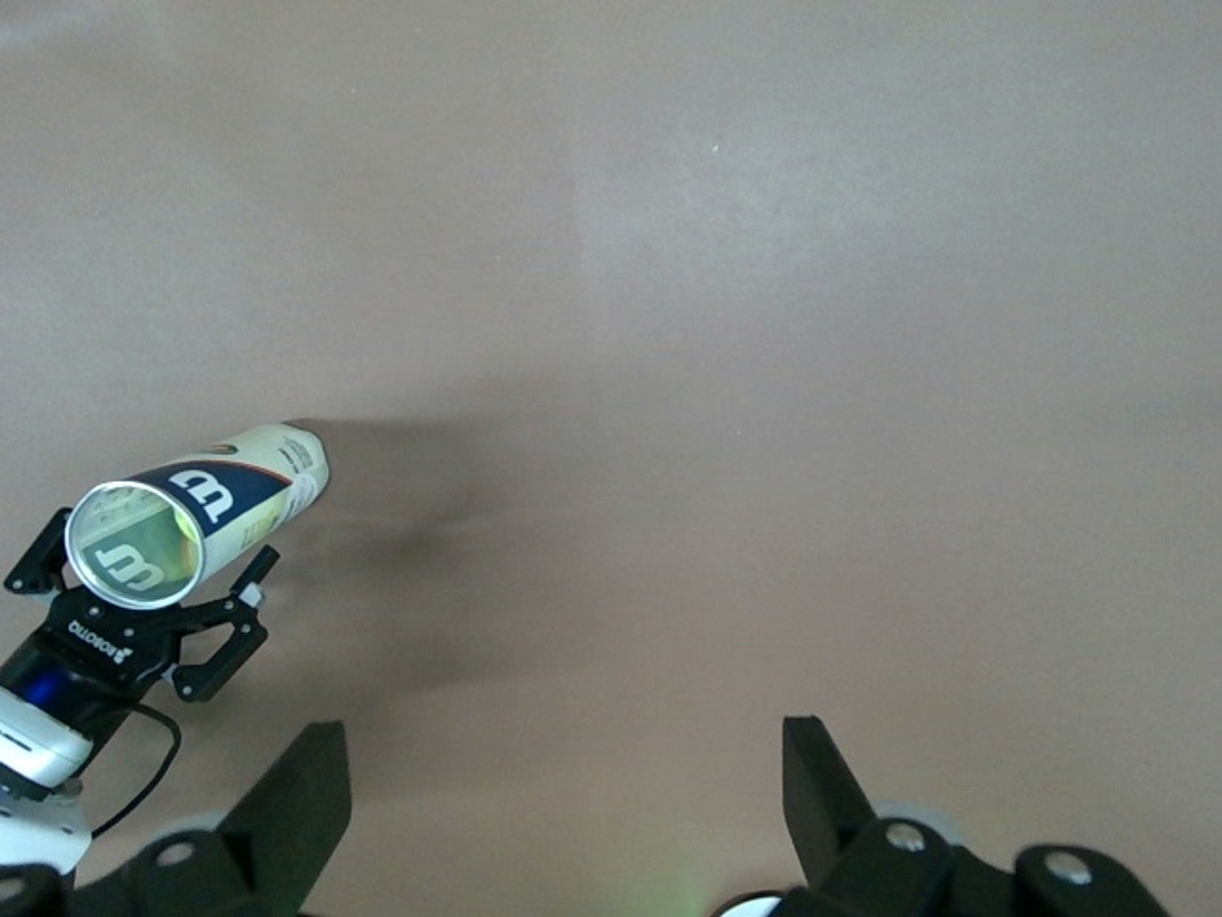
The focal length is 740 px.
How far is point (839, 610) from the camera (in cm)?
63.8
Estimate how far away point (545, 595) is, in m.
0.635
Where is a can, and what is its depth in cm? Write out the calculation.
Pixel: (149, 533)
Edge pixels: (179, 459), (220, 569)
Size in pixels = √((220 - 179)² + (569 - 459)²) = 117 px
Actual size ≈ 7.3 cm
Depth = focal length × actual size / size in pixels = 740 × 7.3 / 117 = 46.2 cm
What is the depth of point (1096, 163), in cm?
55.3
